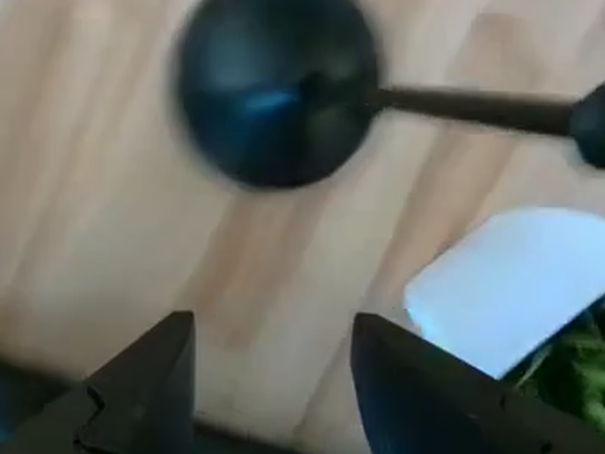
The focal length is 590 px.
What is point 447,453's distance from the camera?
0.242ft

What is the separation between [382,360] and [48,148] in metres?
0.150

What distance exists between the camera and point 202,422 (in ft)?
0.843

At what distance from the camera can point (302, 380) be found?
27.2cm

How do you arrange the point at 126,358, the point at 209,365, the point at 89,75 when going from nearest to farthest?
the point at 126,358 < the point at 89,75 < the point at 209,365

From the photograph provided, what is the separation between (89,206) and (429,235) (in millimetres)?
151

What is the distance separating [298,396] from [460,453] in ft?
0.694

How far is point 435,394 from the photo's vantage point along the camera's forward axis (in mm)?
76

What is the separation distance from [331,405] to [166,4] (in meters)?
0.193

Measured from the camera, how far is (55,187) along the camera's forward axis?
0.199 meters

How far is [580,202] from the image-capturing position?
31.1cm

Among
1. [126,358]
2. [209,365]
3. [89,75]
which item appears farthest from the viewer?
[209,365]

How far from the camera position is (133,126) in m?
0.204

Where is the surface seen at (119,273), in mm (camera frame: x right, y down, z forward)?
(-71, 18, 219)

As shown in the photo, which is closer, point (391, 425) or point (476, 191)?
point (391, 425)

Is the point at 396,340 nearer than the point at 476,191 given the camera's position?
Yes

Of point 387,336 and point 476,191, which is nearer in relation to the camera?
point 387,336

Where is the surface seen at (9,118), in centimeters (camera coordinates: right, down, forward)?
(-9.8, -3.6, 18.6)

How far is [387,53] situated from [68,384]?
7.16 inches

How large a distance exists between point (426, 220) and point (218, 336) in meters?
0.106

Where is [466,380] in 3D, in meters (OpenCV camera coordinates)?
(0.021, 0.020, 0.080)

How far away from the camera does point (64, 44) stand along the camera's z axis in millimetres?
186

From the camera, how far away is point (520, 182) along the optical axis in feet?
0.950
